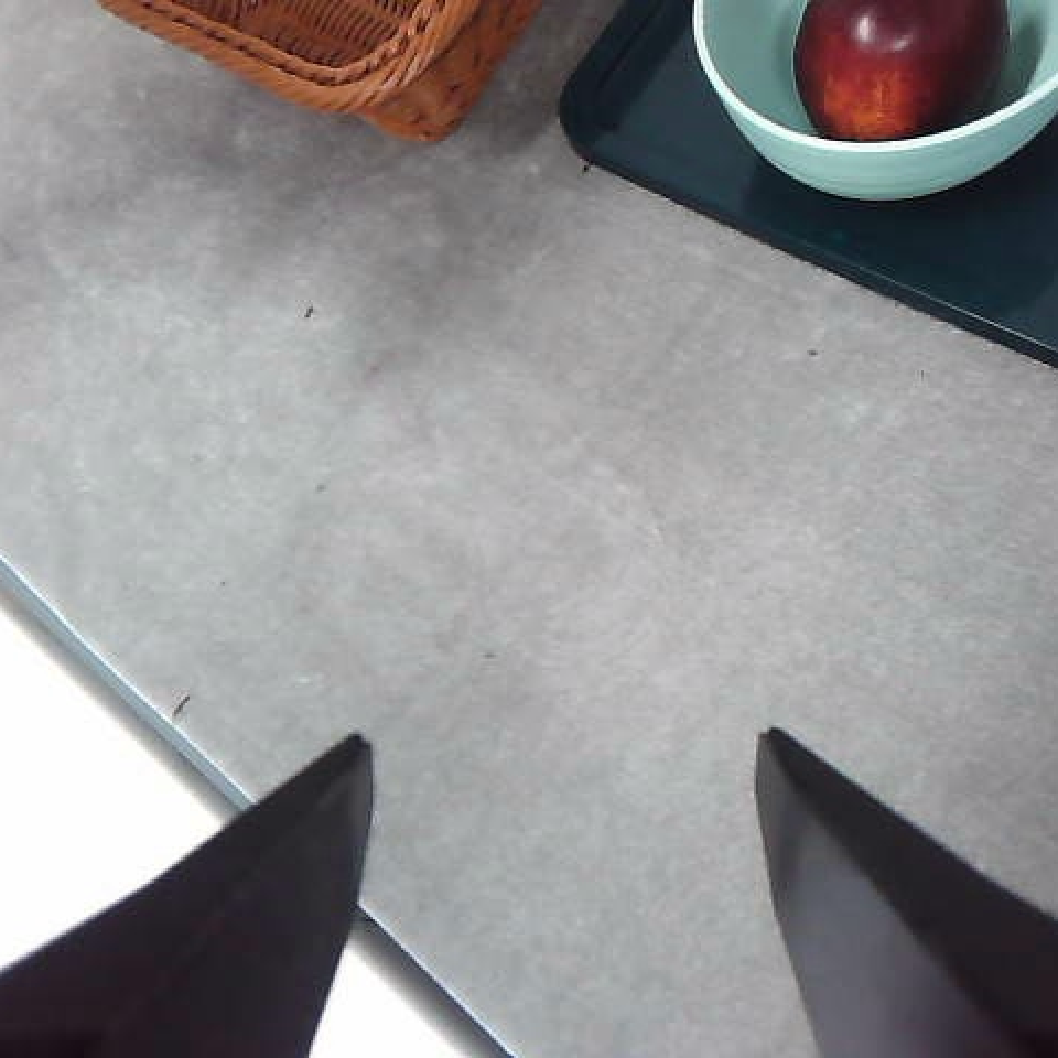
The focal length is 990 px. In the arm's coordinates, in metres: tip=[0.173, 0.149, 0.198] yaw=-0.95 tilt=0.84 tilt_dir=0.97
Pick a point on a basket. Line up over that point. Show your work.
Basket: at (406, 65)
Spot straight below the gripper: (782, 871)
Offset right in the image ≈ -0.095 m
Offset up in the image ≈ 0.254 m
Image right, in the arm's axes = (cos(yaw), sin(yaw)) = (cos(-0.95), sin(-0.95)) = (0.582, -0.813)
Image up, in the arm's axes = (-sin(yaw), cos(yaw)) = (0.813, 0.582)
Move = offset right * image right + offset up * image up = -0.095 * (0.582, -0.813) + 0.254 * (0.813, 0.582) = (0.151, 0.225) m
Target = tip + move = (0.173, 0.149) + (0.151, 0.225) = (0.324, 0.374) m
Distance to move = sqrt(0.151^2 + 0.225^2) = 0.271 m
Lined up already (within 0.02 m)? 0.271 >= 0.02, so no
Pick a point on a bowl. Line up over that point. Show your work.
Bowl: at (746, 38)
Spot straight below the gripper: (782, 871)
Offset right in the image ≈ 0.014 m (as if seen from straight overhead; perspective puts the point's pixel left of the landing spot)
Offset up in the image ≈ 0.250 m
Image right, in the arm's axes = (cos(yaw), sin(yaw)) = (cos(-0.95), sin(-0.95)) = (0.582, -0.813)
Image up, in the arm's axes = (-sin(yaw), cos(yaw)) = (0.813, 0.582)
Move = offset right * image right + offset up * image up = 0.014 * (0.582, -0.813) + 0.250 * (0.813, 0.582) = (0.211, 0.134) m
Target = tip + move = (0.173, 0.149) + (0.211, 0.134) = (0.384, 0.283) m
Distance to move = sqrt(0.211^2 + 0.134^2) = 0.250 m
Lined up already (within 0.02 m)? 0.250 >= 0.02, so no
